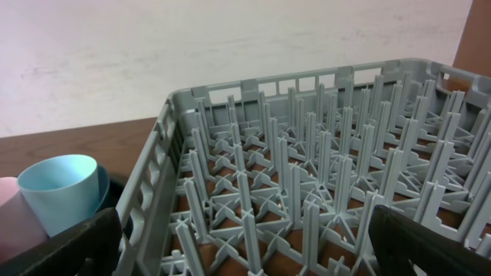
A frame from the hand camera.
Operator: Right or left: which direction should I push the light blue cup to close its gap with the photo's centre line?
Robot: right
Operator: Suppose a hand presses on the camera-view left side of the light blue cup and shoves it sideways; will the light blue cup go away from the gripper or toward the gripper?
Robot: toward the gripper
